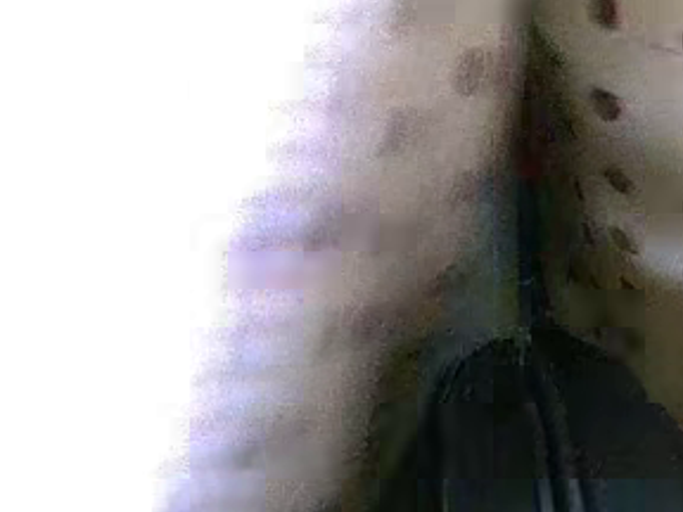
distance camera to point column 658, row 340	9 cm
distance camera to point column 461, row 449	7 cm
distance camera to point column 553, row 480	7 cm
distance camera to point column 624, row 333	10 cm
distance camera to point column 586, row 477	7 cm
